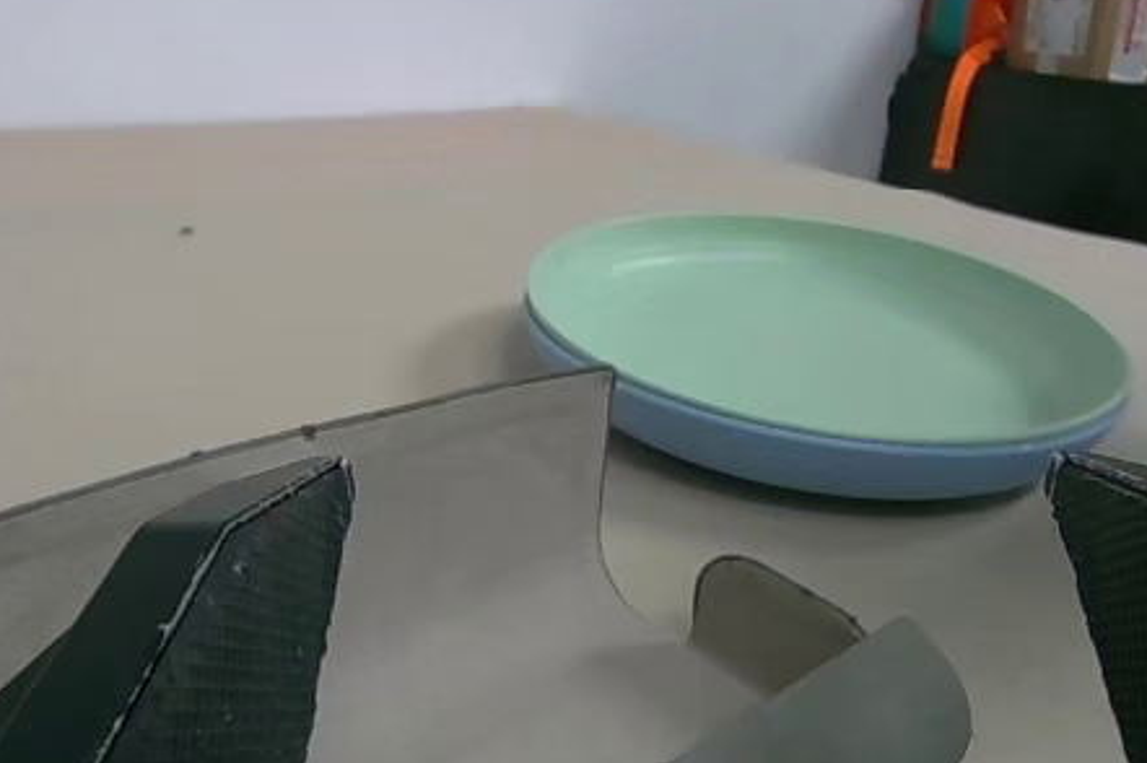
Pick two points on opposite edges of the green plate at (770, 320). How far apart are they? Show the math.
Actual size ≈ 19.2 cm
Opposite edges: (529, 280), (1128, 380)
Size in the image = √((1128 − 529)² + (380 − 280)²) = 607 px
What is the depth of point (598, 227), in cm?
40.1
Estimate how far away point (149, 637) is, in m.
0.065
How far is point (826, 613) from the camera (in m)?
0.185
